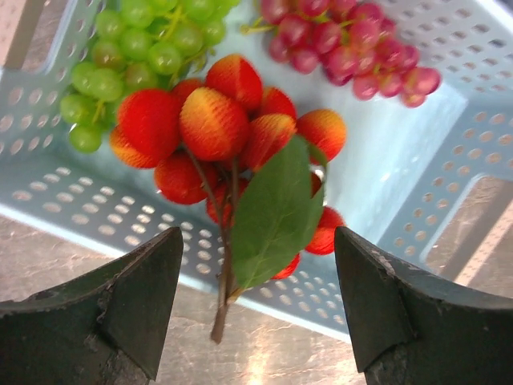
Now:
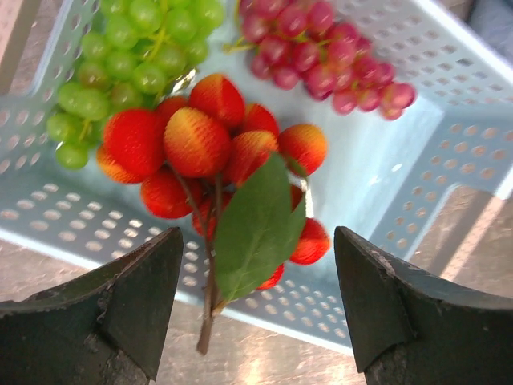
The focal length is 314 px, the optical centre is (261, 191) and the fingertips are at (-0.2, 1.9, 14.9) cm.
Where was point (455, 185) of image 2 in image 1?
[479, 176]
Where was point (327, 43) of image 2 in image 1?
[350, 24]
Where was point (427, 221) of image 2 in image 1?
[448, 213]
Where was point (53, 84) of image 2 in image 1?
[66, 63]
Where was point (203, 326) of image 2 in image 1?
[217, 315]
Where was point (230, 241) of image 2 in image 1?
[247, 226]
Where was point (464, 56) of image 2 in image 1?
[497, 36]
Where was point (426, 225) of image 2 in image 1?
[447, 218]
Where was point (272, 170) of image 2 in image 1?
[293, 153]
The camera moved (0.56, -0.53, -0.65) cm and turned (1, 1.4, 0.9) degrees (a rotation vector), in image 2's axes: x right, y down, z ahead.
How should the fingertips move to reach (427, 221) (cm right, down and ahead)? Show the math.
Same point in image 1: (448, 213)
Lens distortion: small, but the shift is too small to rely on once the turn is undone
Depth by eye ≈ 24.1 cm
Right of the camera ≈ 12.9 cm
Down from the camera ≈ 2.3 cm
From the fingertips = (right, down, depth) − fingertips = (12.9, 2.3, 24.1) − (-0.2, 1.9, 14.9) = (13.1, 0.4, 9.2) cm
Would closing now pinch that exact spot? no
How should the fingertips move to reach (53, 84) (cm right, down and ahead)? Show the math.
Same point in image 1: (66, 63)
Lens distortion: small
Without the rotation = (66, 63) rotated by (-1, -1.4, -0.9) degrees = (55, 71)
Shift in y = 71 − 84 = -13 px
Pixels from centre = 71 − 191 = -120 px
Depth = (focal length × move down − pixels from centre × move ahead) ÷ shift = (314 × (-0.53) − (-120) × (-0.65)) ÷ (-13) = (-166.42 − 78) ÷ (-13) = -244.42 ÷ (-13) = 18.8 cm
Right of the camera ≈ -12.7 cm
Down from the camera ≈ -6.5 cm
From the fingertips = (right, down, depth) − fingertips = (-12.7, -6.5, 18.8) − (-0.2, 1.9, 14.9) = (-12.5, -8.4, 3.9) cm
Would closing now pinch that exact spot? no
